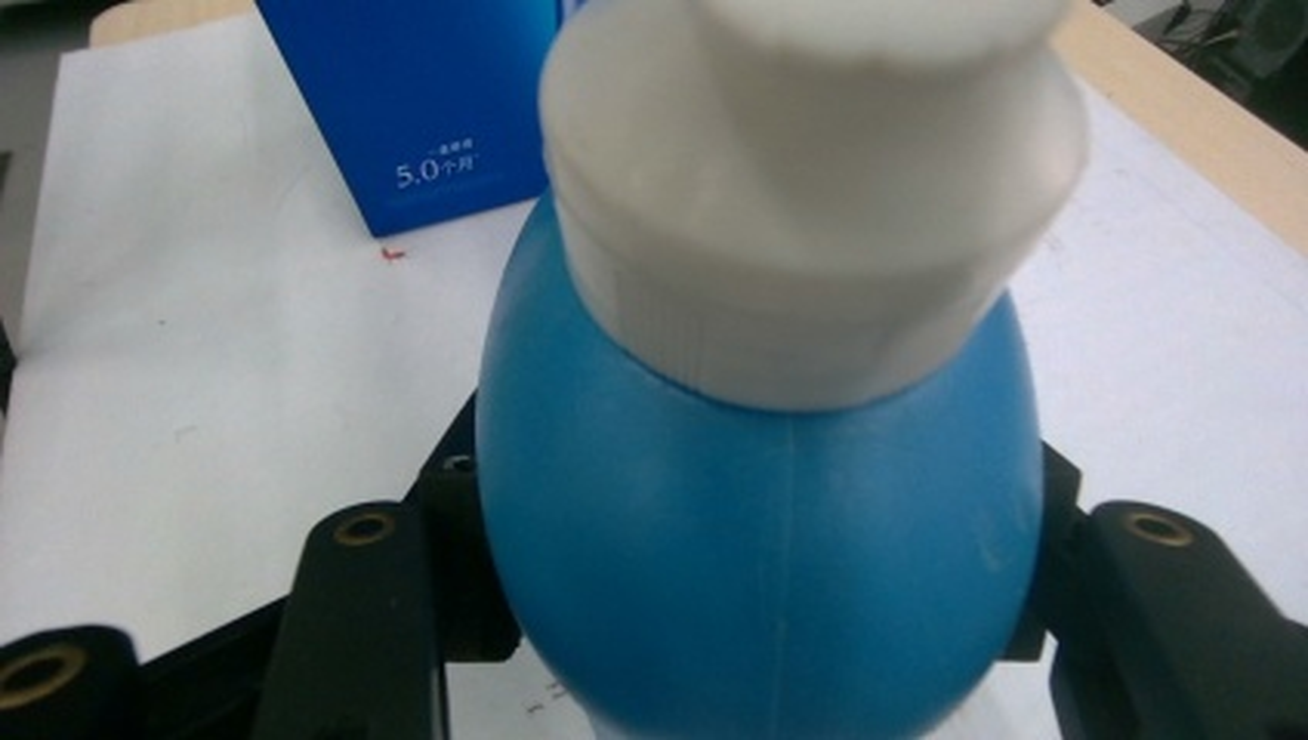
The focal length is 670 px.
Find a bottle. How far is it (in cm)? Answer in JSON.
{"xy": [760, 436], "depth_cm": 5.7}
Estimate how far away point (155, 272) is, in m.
0.280
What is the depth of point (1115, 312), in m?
0.266
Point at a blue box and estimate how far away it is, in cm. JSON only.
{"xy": [414, 69], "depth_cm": 23.5}
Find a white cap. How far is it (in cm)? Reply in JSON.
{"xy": [834, 189], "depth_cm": 4.4}
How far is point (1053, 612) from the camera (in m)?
0.076
